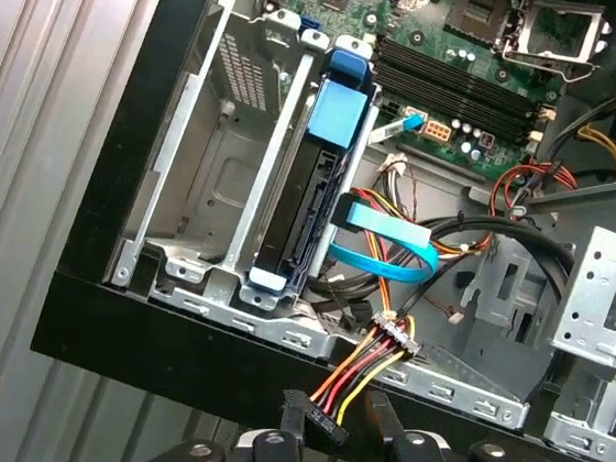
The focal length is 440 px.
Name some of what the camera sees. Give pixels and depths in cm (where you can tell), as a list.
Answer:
- small black plug (320, 416): 16.8 cm
- disk (299, 212): 20.5 cm
- blue cable (381, 230)

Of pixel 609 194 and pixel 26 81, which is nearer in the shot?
pixel 609 194

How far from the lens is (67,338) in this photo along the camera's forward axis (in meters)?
0.178

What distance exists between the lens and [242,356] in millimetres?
182

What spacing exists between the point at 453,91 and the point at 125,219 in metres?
0.278

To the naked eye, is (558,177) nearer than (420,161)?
Yes

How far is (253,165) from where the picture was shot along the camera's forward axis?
0.358m

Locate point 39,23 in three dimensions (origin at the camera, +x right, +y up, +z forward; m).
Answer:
(-0.216, 0.166, 0.353)

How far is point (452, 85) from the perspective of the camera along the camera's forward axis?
34.7 centimetres

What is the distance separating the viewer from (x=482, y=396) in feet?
0.631

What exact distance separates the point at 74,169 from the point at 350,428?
300 mm

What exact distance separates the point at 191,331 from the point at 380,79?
25.2cm

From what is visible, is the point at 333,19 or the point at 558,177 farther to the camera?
the point at 333,19

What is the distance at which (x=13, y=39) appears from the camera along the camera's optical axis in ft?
1.153

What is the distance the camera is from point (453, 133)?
1.153 ft

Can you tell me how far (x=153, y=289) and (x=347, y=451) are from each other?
109 mm

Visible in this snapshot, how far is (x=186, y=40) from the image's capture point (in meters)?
0.184

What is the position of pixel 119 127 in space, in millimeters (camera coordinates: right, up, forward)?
(-78, 43, 181)
